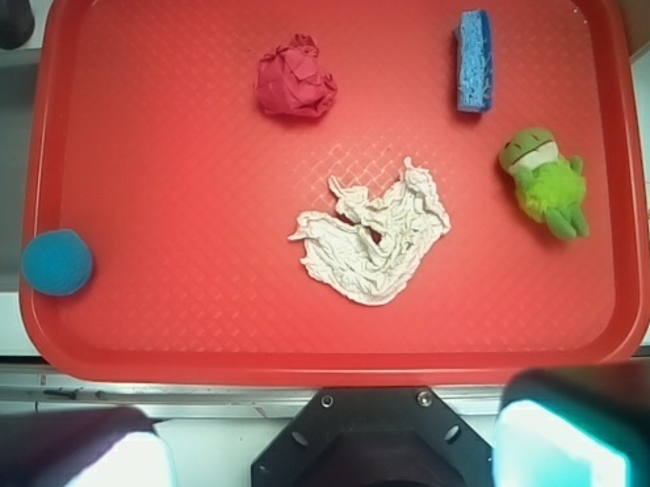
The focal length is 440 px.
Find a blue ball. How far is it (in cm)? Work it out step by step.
Pixel: (59, 264)
Edge pixels: (23, 267), (92, 259)
Size in pixels = √((92 − 23)² + (267 − 259)²) = 69 px
Real size ≈ 3.9 cm
Distance from the camera = focal length × real size ÷ size in pixels = 440 × 3.9 ÷ 69 = 24.9 cm
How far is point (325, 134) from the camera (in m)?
0.28
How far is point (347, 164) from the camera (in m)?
0.28
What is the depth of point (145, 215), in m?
0.28
